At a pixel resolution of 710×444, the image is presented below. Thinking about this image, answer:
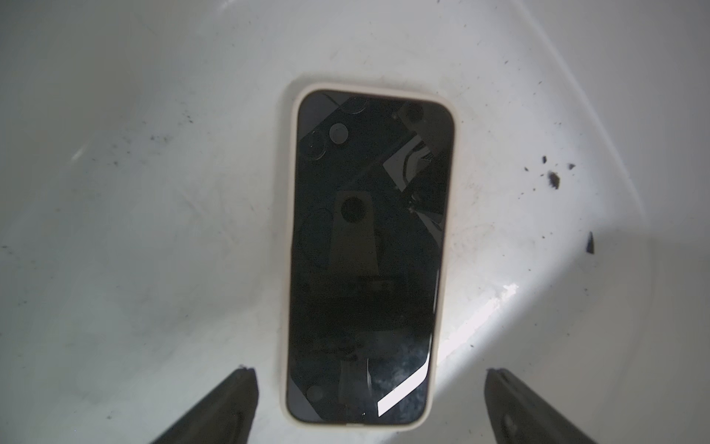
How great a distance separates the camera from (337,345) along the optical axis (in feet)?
0.391

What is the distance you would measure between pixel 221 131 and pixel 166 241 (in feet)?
0.175

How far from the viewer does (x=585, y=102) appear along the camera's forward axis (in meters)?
0.116

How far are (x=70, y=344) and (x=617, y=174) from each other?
0.273 m

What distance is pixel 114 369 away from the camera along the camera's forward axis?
4.69 inches

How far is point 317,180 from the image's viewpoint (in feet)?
0.361

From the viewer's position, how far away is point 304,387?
12.1 cm

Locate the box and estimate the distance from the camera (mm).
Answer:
(154, 192), 111 mm

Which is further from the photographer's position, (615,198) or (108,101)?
(615,198)

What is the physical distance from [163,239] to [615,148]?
0.218 meters

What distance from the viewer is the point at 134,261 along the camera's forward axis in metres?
0.114

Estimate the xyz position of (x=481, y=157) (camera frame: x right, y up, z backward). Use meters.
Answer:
(0.057, 0.033, -0.118)

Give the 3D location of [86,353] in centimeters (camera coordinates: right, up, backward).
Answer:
(-13.0, -5.4, -11.7)

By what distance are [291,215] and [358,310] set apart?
0.052 m

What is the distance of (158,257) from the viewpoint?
0.115m

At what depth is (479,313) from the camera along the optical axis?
0.128 m

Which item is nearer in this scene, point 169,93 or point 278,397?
point 169,93
